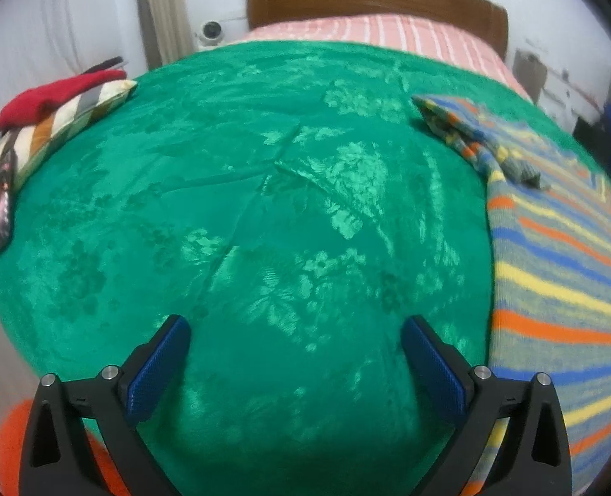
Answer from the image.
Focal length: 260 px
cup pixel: Not found.
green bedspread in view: Yes.
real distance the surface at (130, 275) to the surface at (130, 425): 9.5 centimeters.
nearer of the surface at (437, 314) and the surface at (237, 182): The surface at (437, 314).
